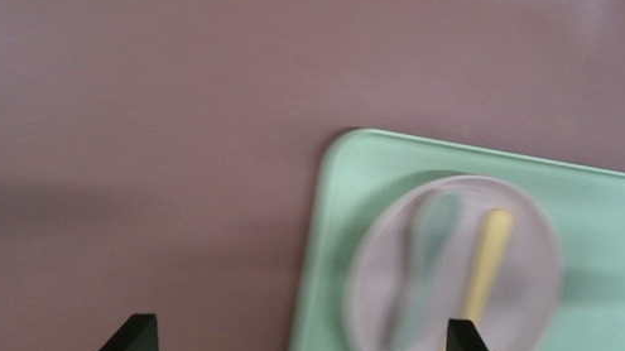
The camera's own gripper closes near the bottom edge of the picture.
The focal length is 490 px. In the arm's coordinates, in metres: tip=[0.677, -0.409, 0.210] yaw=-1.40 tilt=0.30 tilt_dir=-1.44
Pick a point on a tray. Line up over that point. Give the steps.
Tray: at (616, 221)
Where the gripper would land: (234, 217)
Offset right in the picture: about 0.361 m
Offset up in the picture: about -0.033 m
Picture right, in the arm's axes = (cos(yaw), sin(yaw)) = (cos(-1.40), sin(-1.40)) = (0.170, -0.985)
Picture up, in the arm's axes = (-sin(yaw), cos(yaw)) = (0.985, 0.170)
Move = offset right * picture right + offset up * picture up = 0.361 * (0.170, -0.985) + (-0.033) * (0.985, 0.170) = (0.029, -0.361) m
Goal = tip + move = (0.677, -0.409) + (0.029, -0.361) = (0.706, -0.770) m
Length of the move = sqrt(0.029^2 + (-0.361)^2) = 0.362 m
Lined up before moving (within 0.02 m)? 0.362 >= 0.02, so no
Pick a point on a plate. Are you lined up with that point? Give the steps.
Plate: at (524, 297)
Where the gripper would land: (234, 217)
Offset right in the picture: about 0.253 m
Offset up in the picture: about -0.092 m
Picture right, in the arm's axes = (cos(yaw), sin(yaw)) = (cos(-1.40), sin(-1.40)) = (0.170, -0.985)
Picture up, in the arm's axes = (-sin(yaw), cos(yaw)) = (0.985, 0.170)
Move = offset right * picture right + offset up * picture up = 0.253 * (0.170, -0.985) + (-0.092) * (0.985, 0.170) = (-0.048, -0.265) m
Goal = tip + move = (0.677, -0.409) + (-0.048, -0.265) = (0.629, -0.674) m
Length of the move = sqrt((-0.048)^2 + (-0.265)^2) = 0.269 m
Lined up (within 0.02 m)? 0.269 >= 0.02, so no
